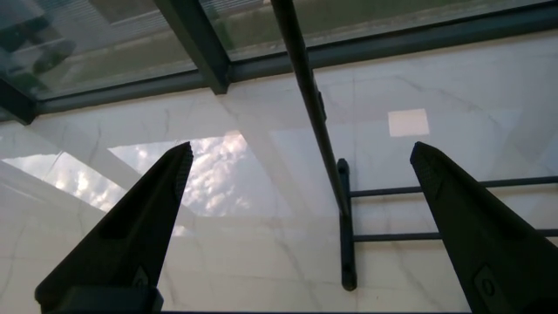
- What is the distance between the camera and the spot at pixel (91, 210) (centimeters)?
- Around 120.8 centimeters.
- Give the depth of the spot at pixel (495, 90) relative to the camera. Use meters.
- Close to 0.943 meters.
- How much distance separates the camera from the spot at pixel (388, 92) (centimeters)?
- 107.0 centimeters, roughly.
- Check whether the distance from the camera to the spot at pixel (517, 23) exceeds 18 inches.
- Yep.
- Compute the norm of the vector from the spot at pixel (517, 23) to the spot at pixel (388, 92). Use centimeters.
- roughly 49.7 centimeters
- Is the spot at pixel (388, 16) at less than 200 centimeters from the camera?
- Yep.
